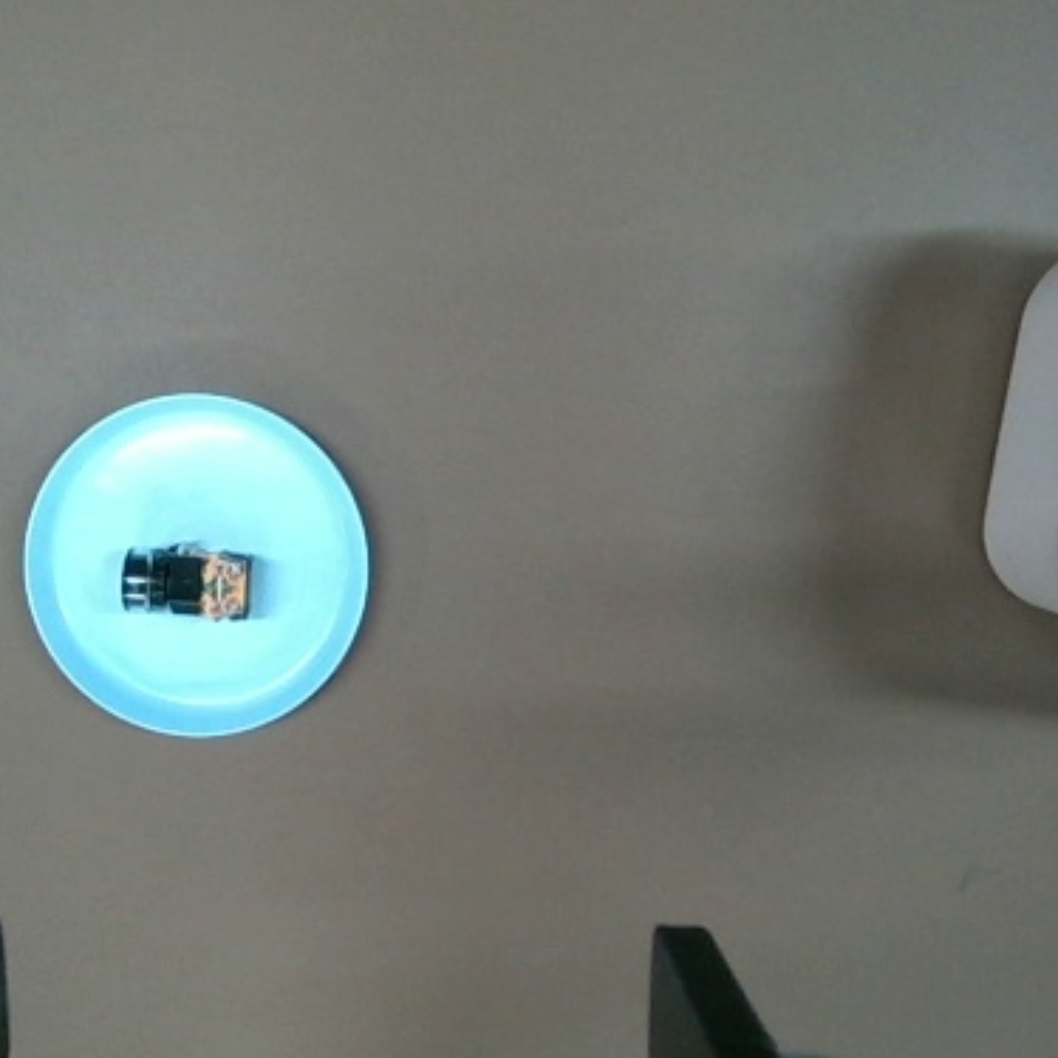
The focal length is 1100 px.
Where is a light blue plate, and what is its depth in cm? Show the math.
Pixel: (213, 473)
Opposite edges: (196, 394), (196, 736)
Span in the image = 736 - 394 = 342 px
Physical span ≈ 18.7 cm
Distance = focal length · physical span / span in the image = 1100 · 18.7 / 342 = 60.1 cm
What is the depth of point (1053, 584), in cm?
52.3
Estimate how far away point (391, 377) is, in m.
0.599
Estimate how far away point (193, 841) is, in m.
0.627
